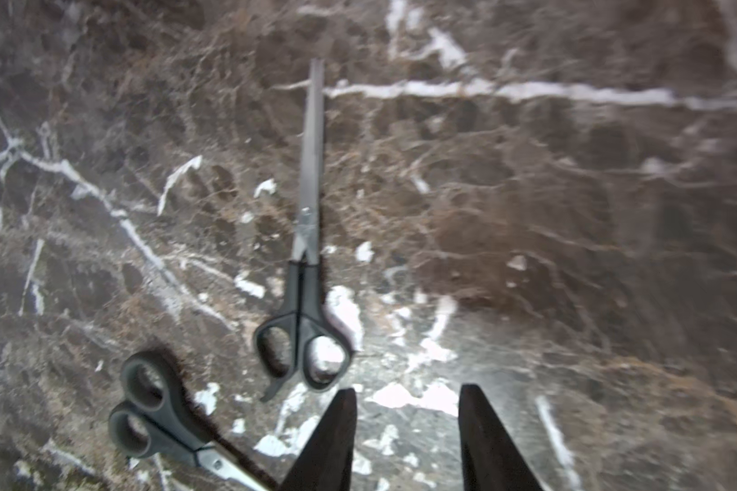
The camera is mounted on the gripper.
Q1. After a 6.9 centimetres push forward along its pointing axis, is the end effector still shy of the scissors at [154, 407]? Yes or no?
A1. no

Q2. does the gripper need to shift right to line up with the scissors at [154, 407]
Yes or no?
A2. no

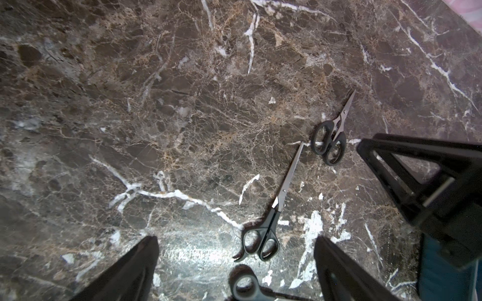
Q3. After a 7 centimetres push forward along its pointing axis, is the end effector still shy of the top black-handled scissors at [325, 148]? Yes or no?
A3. yes

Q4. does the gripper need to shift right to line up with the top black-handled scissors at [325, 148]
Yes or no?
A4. yes

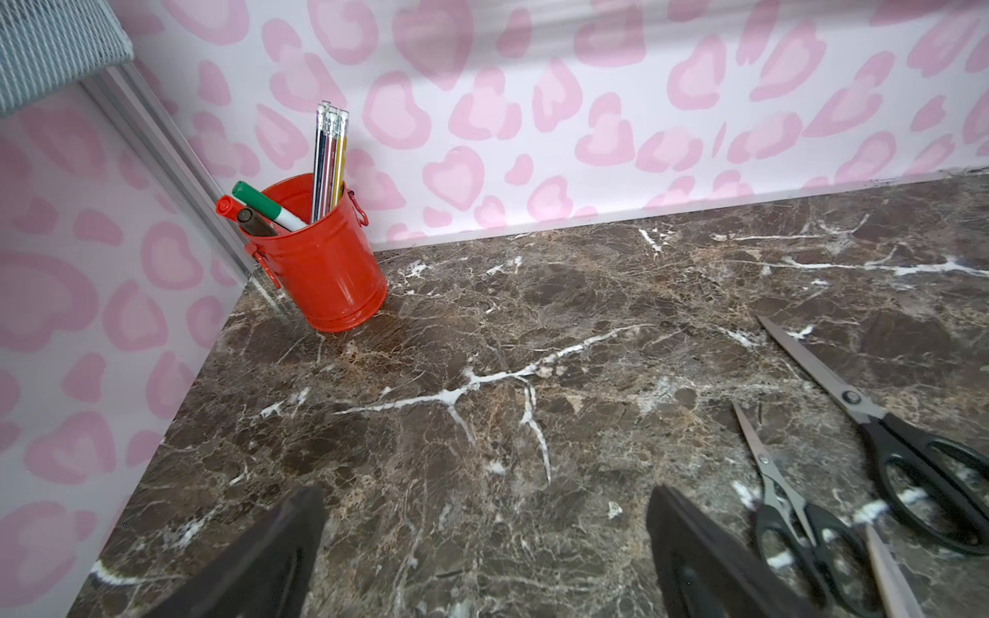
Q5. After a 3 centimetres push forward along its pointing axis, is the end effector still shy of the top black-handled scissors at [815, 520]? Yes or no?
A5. yes

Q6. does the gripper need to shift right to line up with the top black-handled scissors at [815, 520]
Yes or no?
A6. yes

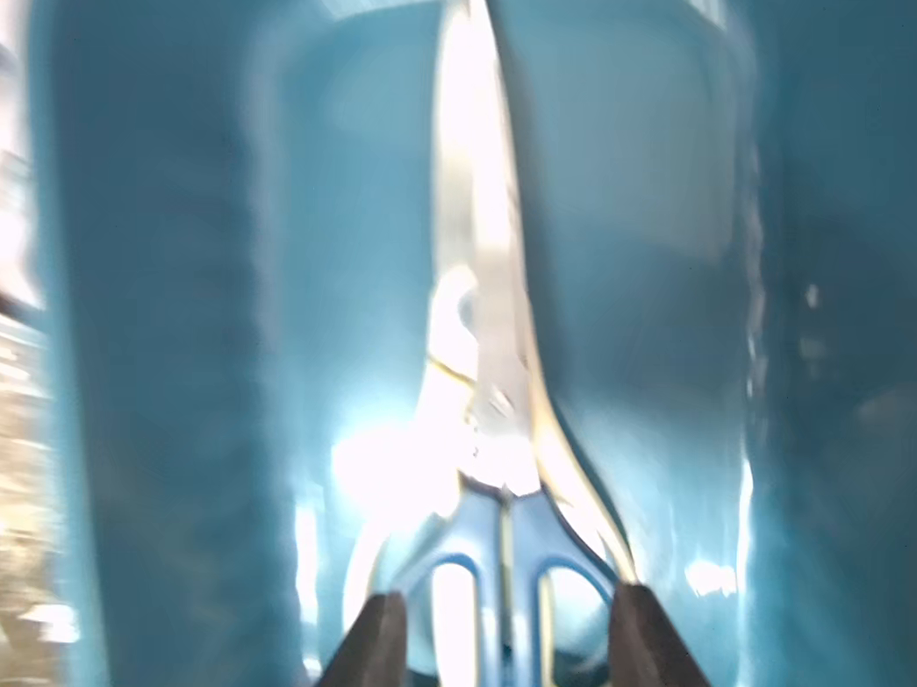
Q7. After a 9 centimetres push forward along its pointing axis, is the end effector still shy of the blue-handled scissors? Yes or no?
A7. no

